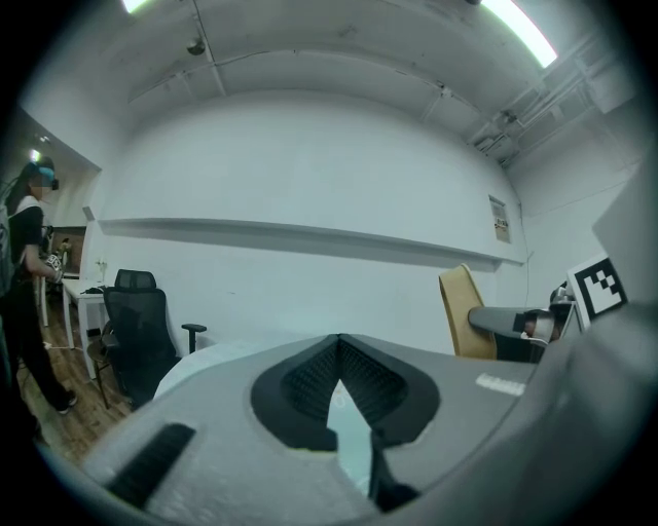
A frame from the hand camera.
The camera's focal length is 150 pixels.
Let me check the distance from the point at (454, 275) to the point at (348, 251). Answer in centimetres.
Roughly 94.4 centimetres in a straight line.

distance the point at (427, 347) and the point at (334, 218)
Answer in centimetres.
Around 134.0 centimetres.

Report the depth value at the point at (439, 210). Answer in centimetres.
The camera is 112.2 centimetres from the point at (439, 210).

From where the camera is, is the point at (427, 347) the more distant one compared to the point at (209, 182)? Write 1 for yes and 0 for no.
1

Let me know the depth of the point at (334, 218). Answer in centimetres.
The depth is 99.3 centimetres.

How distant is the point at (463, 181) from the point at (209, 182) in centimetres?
Looks like 231.5 centimetres.

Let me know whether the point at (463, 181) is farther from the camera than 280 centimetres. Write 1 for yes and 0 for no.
0

